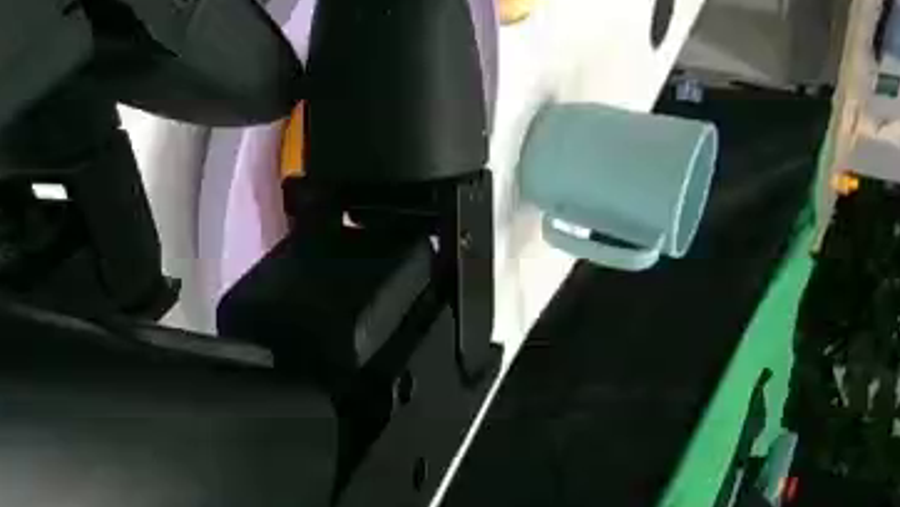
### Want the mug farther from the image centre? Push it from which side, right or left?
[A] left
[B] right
[A]

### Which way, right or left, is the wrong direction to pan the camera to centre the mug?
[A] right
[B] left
[B]

